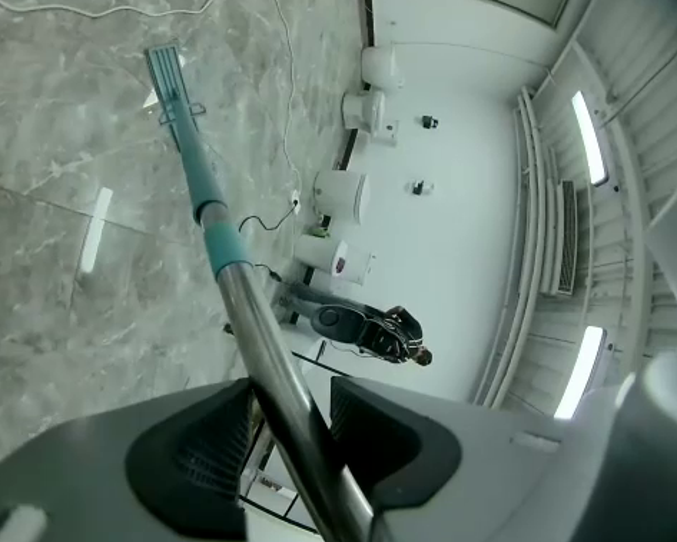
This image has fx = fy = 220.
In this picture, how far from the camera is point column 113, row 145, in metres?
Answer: ~0.321 metres
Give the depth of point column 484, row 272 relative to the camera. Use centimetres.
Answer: ~256.5 centimetres
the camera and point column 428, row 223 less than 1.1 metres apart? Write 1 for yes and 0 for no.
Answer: 0
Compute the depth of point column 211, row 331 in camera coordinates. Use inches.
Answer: ~40.1 inches
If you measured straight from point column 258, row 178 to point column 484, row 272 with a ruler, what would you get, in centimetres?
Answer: ~275.2 centimetres
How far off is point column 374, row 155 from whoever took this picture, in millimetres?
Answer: ~2839 millimetres
